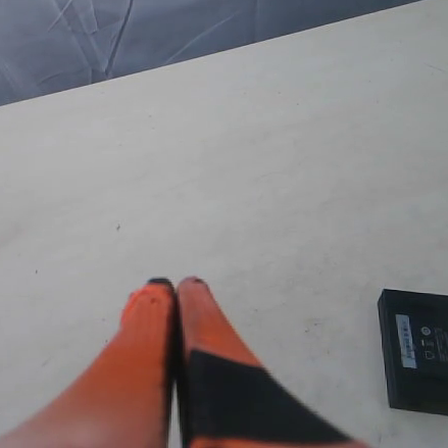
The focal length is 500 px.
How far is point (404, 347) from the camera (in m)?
0.363
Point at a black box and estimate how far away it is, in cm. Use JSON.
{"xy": [430, 374], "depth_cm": 34.9}
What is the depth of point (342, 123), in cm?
55.9
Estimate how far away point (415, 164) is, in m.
0.511
